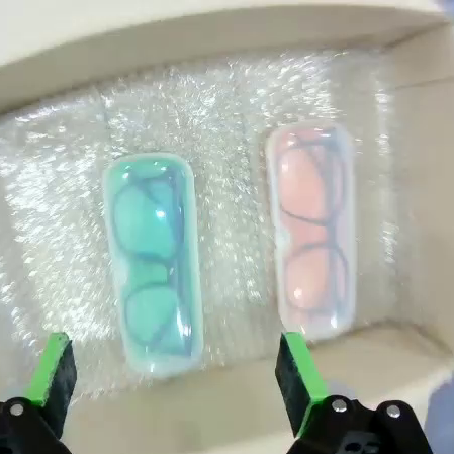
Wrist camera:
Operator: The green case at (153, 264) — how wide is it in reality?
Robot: 6 centimetres.
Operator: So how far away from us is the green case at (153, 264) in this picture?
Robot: 25 centimetres.
